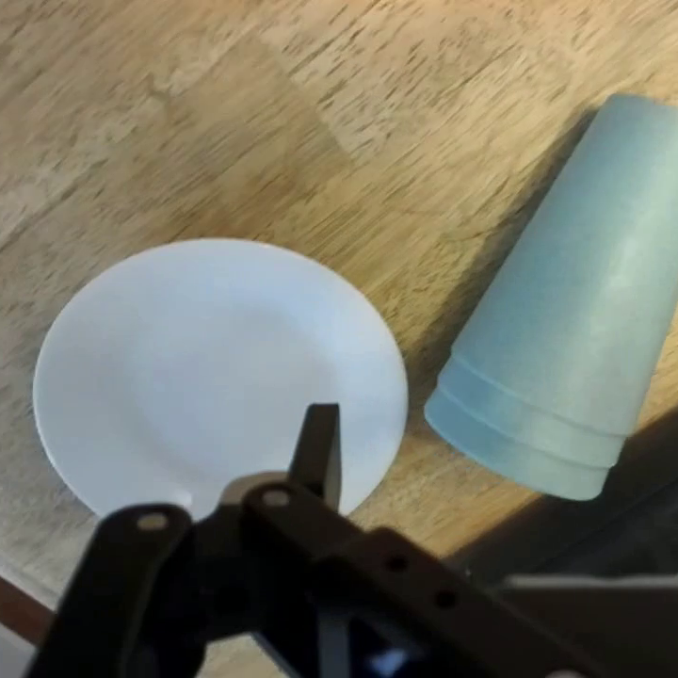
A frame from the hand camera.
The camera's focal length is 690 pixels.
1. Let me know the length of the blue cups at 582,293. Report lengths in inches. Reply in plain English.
The real-world length of the blue cups at 582,293 comes to approximately 6.2 inches.
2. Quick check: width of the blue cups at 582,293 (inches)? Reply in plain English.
The span of the blue cups at 582,293 from edge to edge is 2.8 inches.
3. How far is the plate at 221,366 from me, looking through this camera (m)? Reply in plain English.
Along the camera's viewing axis, the plate at 221,366 is 0.329 meters out.
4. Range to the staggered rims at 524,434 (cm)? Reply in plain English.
Looking through the camera, the staggered rims at 524,434 is about 27.5 centimeters away.
